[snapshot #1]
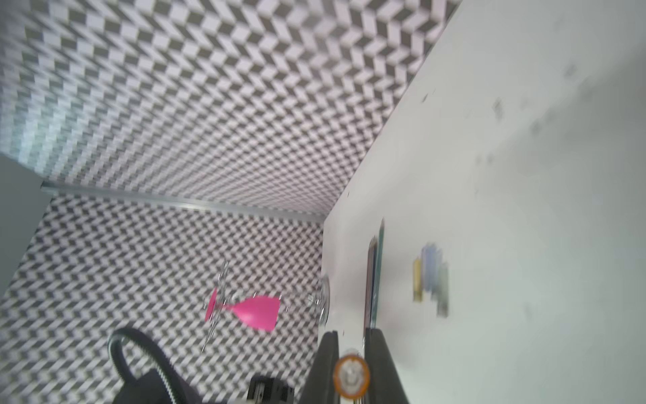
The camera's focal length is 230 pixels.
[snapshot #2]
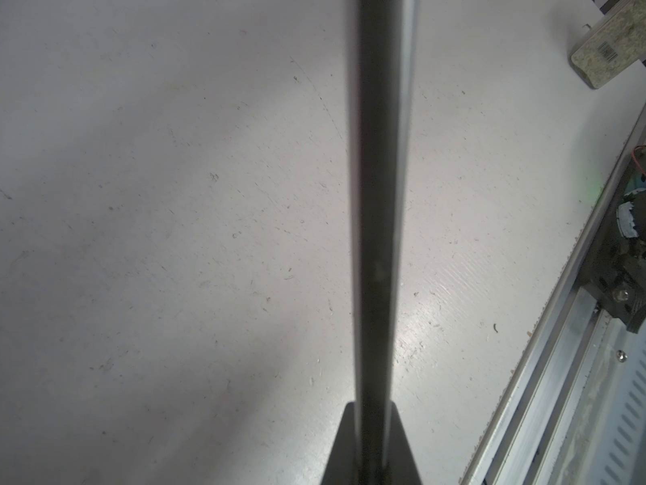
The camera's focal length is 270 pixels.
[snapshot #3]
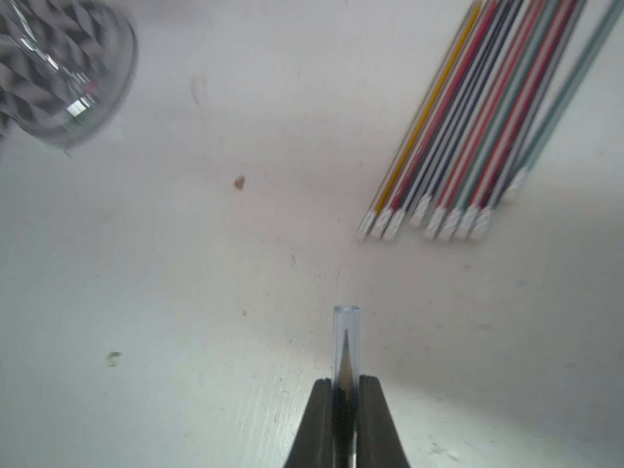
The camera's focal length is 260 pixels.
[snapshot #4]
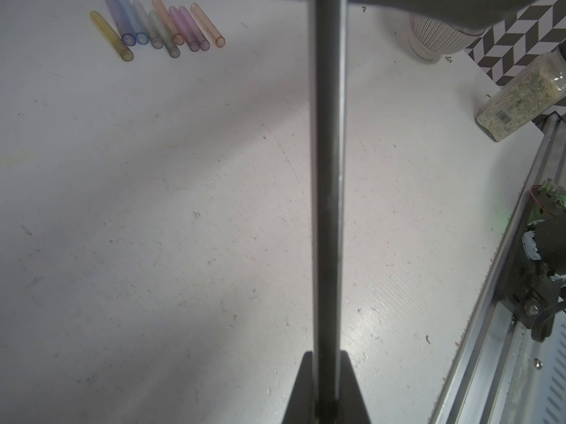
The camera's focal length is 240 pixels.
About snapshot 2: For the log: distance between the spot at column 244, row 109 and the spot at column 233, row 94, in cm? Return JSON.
{"result_cm": 1.3}
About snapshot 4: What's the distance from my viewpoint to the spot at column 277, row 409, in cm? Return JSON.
{"result_cm": 15.9}
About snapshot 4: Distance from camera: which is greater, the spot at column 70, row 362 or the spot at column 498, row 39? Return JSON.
{"result": "spot at column 498, row 39"}
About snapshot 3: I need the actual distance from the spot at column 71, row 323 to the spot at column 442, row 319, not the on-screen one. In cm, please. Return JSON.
{"result_cm": 30.6}
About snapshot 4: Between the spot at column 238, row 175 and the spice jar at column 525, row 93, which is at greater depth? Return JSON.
{"result": "spice jar at column 525, row 93"}
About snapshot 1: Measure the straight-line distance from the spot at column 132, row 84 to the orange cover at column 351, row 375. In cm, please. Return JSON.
{"result_cm": 59.3}
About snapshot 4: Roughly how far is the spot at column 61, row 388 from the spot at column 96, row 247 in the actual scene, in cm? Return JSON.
{"result_cm": 7.8}
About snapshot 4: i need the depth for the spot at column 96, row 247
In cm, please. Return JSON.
{"result_cm": 18.0}
